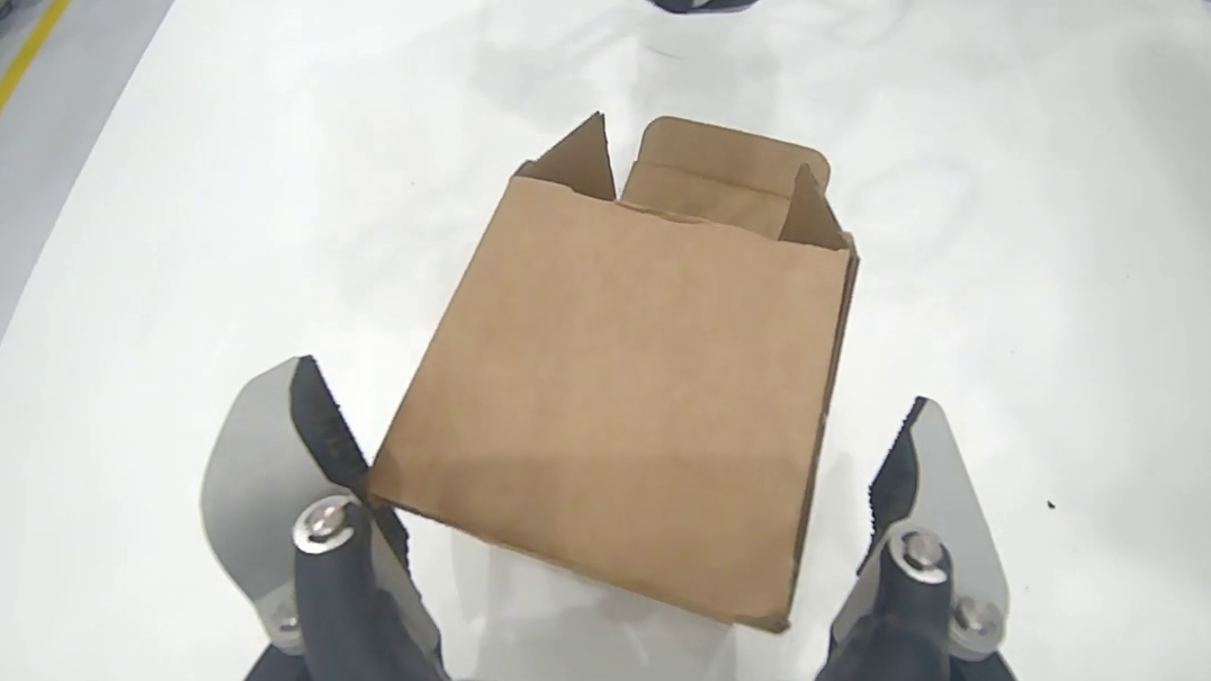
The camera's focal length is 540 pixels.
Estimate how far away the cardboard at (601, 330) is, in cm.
10.9
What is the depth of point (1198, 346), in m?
0.183
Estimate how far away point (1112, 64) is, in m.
0.242
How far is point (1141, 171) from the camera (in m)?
0.216
